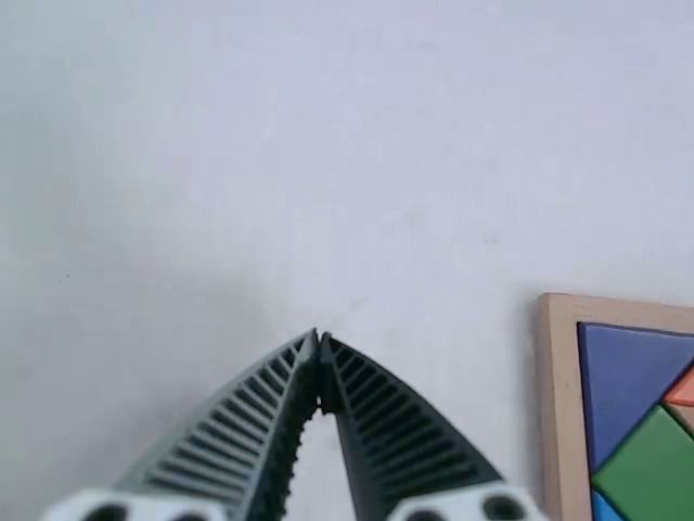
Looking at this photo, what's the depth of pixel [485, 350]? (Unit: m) Somewhere near 0.162 metres.
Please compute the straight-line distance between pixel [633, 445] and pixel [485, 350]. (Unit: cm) ~5.1 centimetres
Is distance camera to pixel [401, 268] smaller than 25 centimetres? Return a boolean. True
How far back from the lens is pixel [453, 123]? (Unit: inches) Roughly 7.1 inches.
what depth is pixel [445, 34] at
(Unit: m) 0.188 metres.
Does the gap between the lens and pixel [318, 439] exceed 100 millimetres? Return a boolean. True
